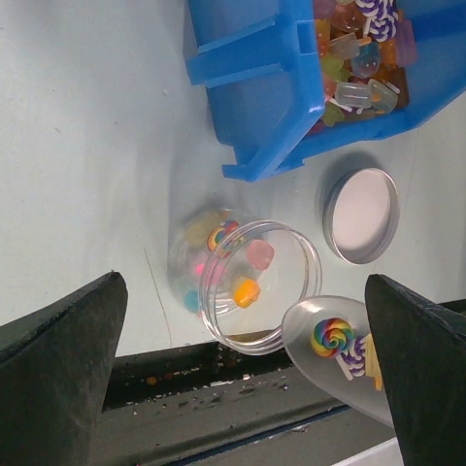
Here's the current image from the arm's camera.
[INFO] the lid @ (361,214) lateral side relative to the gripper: Right.
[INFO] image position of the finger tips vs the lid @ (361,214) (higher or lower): Lower.
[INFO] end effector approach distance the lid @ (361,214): 16.7 cm.
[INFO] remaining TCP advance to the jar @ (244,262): 9.5 cm.
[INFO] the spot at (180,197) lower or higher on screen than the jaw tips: Higher.
